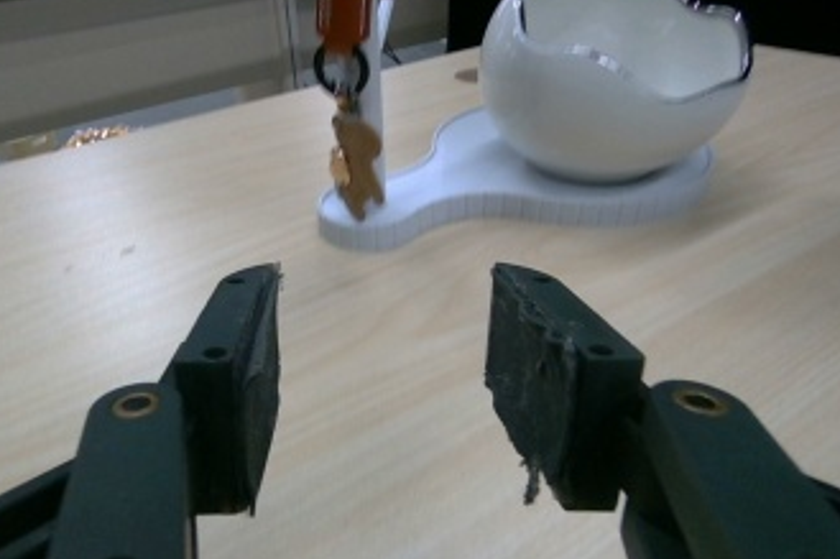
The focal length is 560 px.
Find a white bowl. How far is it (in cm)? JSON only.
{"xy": [562, 82], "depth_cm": 26.2}
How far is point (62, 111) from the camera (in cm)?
151.4
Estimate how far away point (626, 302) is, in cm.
24.7
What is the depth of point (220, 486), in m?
0.075
